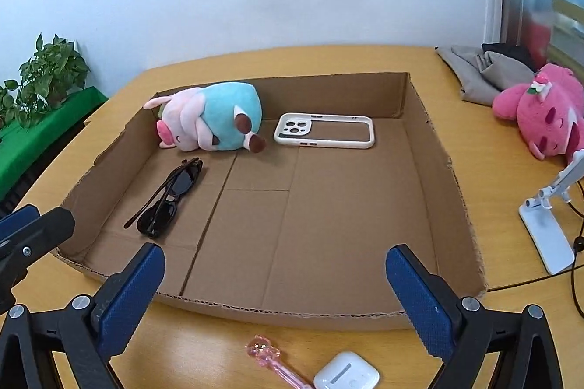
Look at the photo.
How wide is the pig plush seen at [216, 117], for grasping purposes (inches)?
3.5
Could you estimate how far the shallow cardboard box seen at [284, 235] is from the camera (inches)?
11.0
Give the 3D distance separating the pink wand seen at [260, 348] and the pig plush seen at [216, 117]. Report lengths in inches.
11.1
